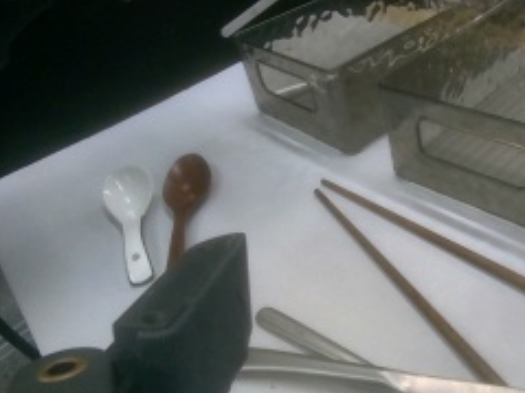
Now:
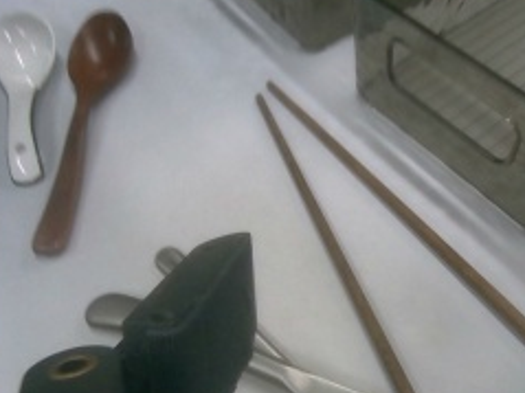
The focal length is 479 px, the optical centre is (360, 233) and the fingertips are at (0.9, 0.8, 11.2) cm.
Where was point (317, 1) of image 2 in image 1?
[351, 116]
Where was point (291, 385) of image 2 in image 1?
[389, 383]
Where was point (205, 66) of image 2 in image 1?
[269, 179]
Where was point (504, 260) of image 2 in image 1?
out of view
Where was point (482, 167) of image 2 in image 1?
[510, 202]
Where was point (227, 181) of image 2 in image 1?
[302, 253]
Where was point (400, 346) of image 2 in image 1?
[478, 345]
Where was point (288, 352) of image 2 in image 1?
[381, 366]
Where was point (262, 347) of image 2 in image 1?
[354, 362]
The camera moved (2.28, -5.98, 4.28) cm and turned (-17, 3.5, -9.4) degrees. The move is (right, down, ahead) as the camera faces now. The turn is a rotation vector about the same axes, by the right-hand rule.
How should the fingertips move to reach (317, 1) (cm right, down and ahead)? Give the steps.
Same point in image 1: (351, 116)
Lens distortion: small
Without the rotation = (351, 116) rotated by (17, -3.5, 9.4) degrees = (353, -54)
Shift in y = -54 - 1 = -55 px
Pixels from centre = -54 - 233 = -287 px
Depth = (focal length * move down - pixels from centre * move ahead) / shift = (479 * (-5.98) - (-287) * 4.28) / (-55) = (-2864.42 - (-1228.36)) / (-55) = -1636.06 / (-55) = 29.7 cm
Right of the camera ~ -2.7 cm
Down from the camera ~ -14.5 cm
Offset = (right, down, depth) - fingertips = (-2.7, -14.5, 29.7) - (0.9, 0.8, 11.2) = (-3.6, -15.3, 18.5) cm
Between the fingers? no
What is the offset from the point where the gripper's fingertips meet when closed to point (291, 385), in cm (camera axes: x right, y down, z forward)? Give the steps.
Same point in image 1: (389, 383)
Lens distortion: small
Without the rotation = (389, 383) rotated by (17, -3.5, 9.4) degrees = (347, 237)
Shift in y = 237 - 385 = -148 px
Pixels from centre = 237 - 233 = 4 px
Depth = (focal length * move down - pixels from centre * move ahead) / shift = (479 * (-5.98) - 4 * 4.28) / (-148) = (-2864.42 - 17.12) / (-148) = -2881.54 / (-148) = 19.5 cm
Right of the camera = (x - centre x) * depth / focal length = (291 - 360) * 19.5 / 479 = -2.8 cm
Down from the camera = (y - centre y) * depth / focal length = (385 - 233) * 19.5 / 479 = 6.2 cm
Offset = (right, down, depth) - fingertips = (-2.8, 6.2, 19.5) - (0.9, 0.8, 11.2) = (-3.7, 5.4, 8.3) cm
Between the fingers? no
